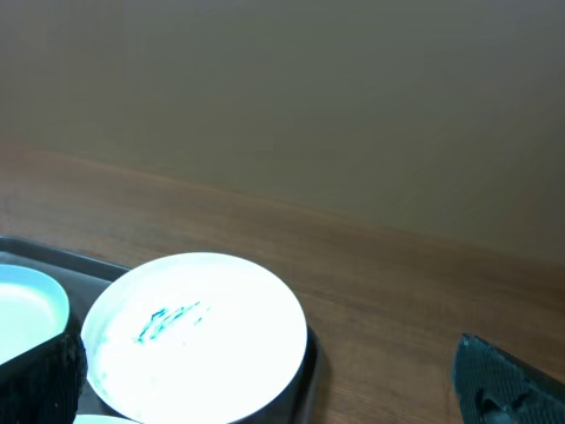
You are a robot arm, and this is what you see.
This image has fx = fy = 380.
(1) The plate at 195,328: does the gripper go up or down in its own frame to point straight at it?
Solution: down
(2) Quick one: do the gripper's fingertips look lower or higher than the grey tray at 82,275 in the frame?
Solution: lower
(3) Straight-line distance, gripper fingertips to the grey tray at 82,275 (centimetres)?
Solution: 37.0 cm
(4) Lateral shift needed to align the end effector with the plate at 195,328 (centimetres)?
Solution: 6.6 cm to the left
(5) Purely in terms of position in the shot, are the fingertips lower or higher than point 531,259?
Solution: lower
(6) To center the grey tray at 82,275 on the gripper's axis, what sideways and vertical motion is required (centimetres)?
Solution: 20.1 cm to the left, 16.0 cm down
